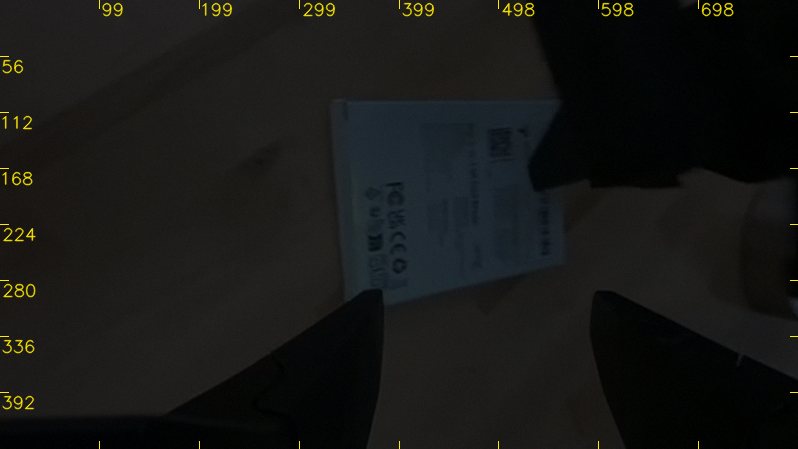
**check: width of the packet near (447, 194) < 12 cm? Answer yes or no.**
Yes

